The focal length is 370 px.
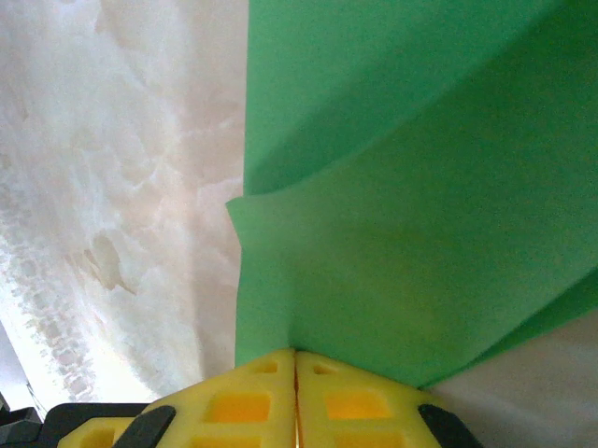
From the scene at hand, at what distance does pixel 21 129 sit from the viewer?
6.89 inches

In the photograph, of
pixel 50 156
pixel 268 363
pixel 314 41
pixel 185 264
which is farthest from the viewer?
pixel 50 156

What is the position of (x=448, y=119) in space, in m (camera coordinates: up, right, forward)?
(0.015, 0.020, 0.049)

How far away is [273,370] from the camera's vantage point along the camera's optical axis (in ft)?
0.259

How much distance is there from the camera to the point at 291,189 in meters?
0.072

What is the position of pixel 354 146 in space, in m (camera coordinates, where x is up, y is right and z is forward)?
(0.013, 0.009, 0.060)

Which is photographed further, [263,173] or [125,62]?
[125,62]

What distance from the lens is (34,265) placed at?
0.861 feet

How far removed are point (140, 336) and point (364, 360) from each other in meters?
0.125

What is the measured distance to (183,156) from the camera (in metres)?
0.095

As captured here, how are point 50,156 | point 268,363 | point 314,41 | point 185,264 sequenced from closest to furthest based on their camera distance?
point 314,41, point 268,363, point 185,264, point 50,156

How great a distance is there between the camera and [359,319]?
0.237 feet

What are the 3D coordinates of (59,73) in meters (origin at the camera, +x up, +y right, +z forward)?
(0.054, -0.084, 0.127)

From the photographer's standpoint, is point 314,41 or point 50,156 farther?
point 50,156

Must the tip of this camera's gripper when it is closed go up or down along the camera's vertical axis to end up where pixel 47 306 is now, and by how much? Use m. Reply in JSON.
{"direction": "down", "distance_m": 0.026}

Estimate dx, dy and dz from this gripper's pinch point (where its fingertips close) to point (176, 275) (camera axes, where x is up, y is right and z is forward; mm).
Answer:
(19, -41, 28)

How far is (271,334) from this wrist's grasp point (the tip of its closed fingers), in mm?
11

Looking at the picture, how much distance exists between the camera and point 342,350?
7.9 centimetres

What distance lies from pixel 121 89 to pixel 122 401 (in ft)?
0.670

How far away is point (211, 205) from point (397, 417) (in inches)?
2.52

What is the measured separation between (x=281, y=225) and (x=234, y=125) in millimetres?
24

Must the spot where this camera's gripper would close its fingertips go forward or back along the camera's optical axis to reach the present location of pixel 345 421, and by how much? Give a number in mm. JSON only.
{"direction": "back", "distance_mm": 34}

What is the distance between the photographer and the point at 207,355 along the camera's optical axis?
12.6cm

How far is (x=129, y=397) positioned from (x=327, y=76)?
224 millimetres

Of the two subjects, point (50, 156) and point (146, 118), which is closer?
point (146, 118)

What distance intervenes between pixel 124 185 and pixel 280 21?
0.280ft

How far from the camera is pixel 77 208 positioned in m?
0.161
